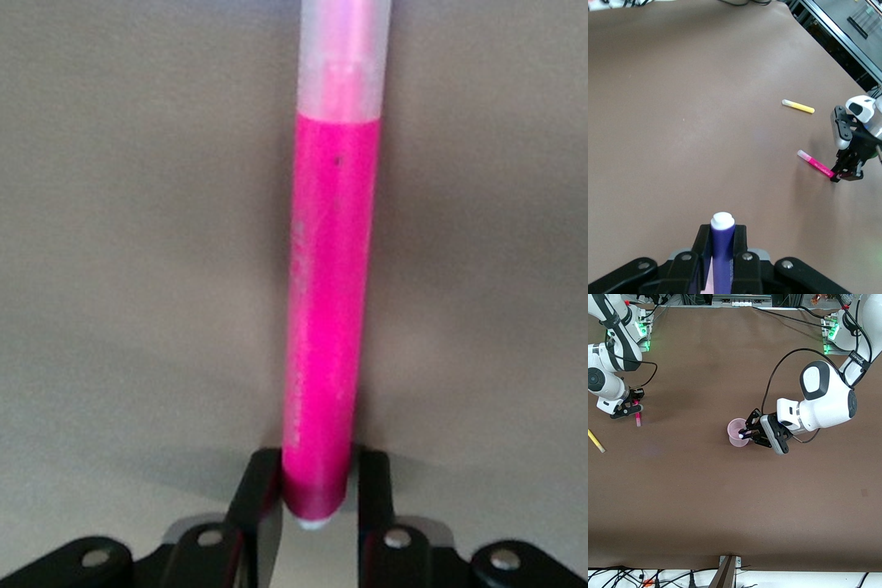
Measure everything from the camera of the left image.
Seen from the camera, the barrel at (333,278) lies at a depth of 12.0cm.
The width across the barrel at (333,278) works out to 1.5cm.
